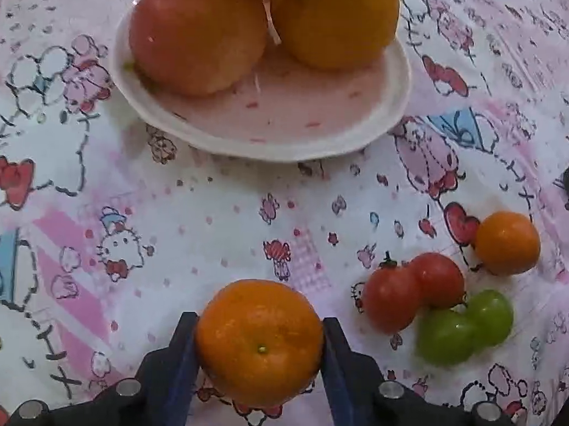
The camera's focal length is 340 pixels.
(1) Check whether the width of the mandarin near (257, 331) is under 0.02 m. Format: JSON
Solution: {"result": false}
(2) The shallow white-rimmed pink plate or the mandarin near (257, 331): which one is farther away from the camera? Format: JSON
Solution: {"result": "shallow white-rimmed pink plate"}
